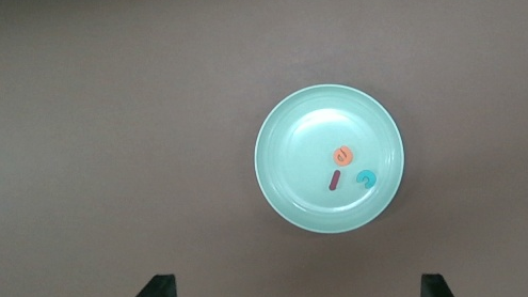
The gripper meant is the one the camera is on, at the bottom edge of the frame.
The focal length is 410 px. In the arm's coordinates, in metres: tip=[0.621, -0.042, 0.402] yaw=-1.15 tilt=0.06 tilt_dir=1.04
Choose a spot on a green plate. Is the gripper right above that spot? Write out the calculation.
Green plate: at (329, 149)
Where the gripper would land: (329, 159)
Error right in the image ≈ 0.000 m
Error up in the image ≈ 0.014 m
Image right, in the arm's axes = (cos(yaw), sin(yaw)) = (cos(-1.15), sin(-1.15)) = (0.408, -0.913)
Image up, in the arm's axes = (-sin(yaw), cos(yaw)) = (0.913, 0.408)
Move = error right × image right + error up × image up = 0.000 × (0.408, -0.913) + 0.014 × (0.913, 0.408) = (0.013, 0.006) m
Target = tip + move = (0.621, -0.042) + (0.013, 0.006) = (0.634, -0.036) m
Distance to move = √(0.013² + 0.006²) = 0.014 m
Lined up (within 0.02 m)? 0.014 < 0.02, so yes
